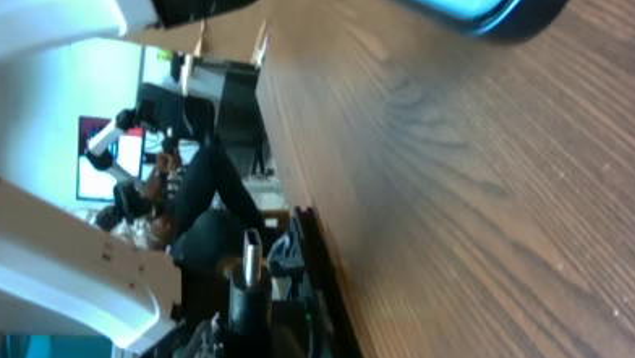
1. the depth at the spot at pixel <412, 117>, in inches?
Around 14.9in
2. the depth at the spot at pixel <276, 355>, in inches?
Around 3.1in
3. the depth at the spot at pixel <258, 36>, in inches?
Around 34.2in
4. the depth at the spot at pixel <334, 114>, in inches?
Around 20.1in
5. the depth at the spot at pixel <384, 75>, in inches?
Around 16.7in
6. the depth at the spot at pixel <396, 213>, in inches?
Around 15.3in
